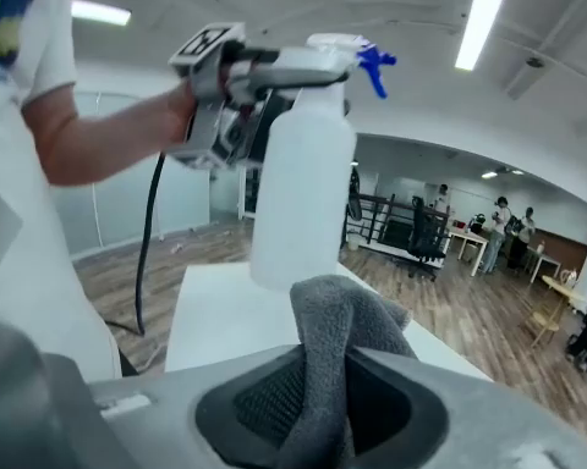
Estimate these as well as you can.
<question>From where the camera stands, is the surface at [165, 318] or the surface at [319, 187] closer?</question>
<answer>The surface at [319, 187]</answer>
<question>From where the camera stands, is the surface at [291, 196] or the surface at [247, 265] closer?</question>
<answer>The surface at [291, 196]</answer>
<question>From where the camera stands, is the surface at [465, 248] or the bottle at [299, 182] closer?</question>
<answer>The bottle at [299, 182]</answer>
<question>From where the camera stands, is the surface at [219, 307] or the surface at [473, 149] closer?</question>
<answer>The surface at [219, 307]</answer>
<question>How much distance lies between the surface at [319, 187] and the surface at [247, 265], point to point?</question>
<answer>599 mm</answer>
